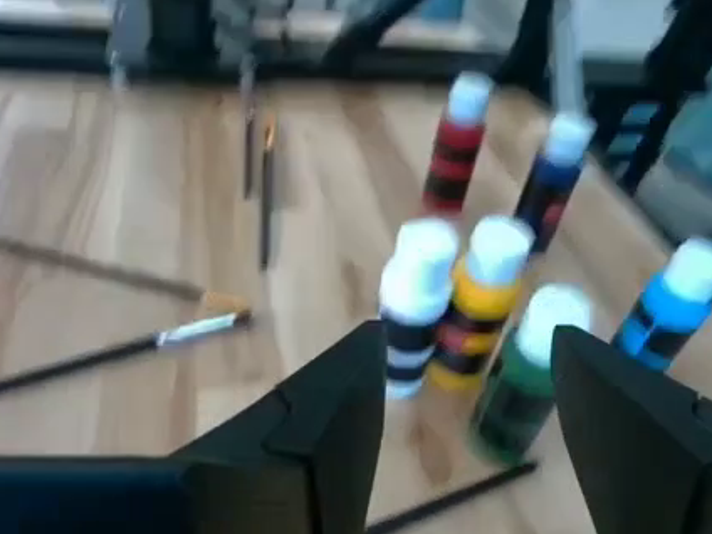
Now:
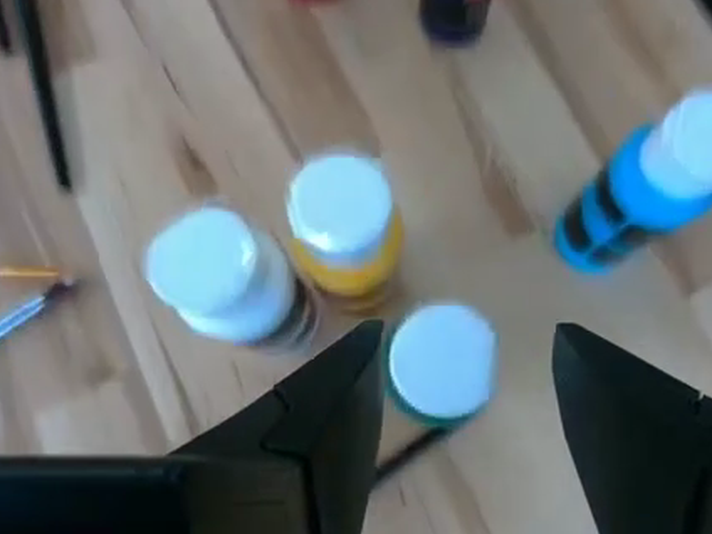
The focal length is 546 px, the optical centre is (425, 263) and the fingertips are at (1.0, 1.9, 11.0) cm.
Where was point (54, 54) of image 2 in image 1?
[275, 200]
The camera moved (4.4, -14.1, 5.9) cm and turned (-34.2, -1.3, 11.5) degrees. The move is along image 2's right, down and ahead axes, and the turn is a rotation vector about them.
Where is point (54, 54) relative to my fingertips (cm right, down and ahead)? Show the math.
In image 1: (275, 200)
Lens distortion: small
Without the rotation = (275, 200) rotated by (34.2, 1.3, -11.5) degrees = (197, -157)
Parallax in y = -157 - 54 = -211 px
Pixels from centre = -157 - 263 = -420 px
Depth = (focal length * move down - pixels from centre * move ahead) / parallax = (546 * (-14.1) - (-420) * 5.9) / (-211) = (-7698.6 - (-2478)) / (-211) = -5220.6 / (-211) = 24.7 cm
Right of the camera: about -17.0 cm
Down from the camera: about -9.6 cm
Offset = (right, down, depth) - fingertips = (-17.0, -9.6, 24.7) - (1.0, 1.9, 11.0) = (-18.0, -11.5, 13.7) cm
Between the fingers? no
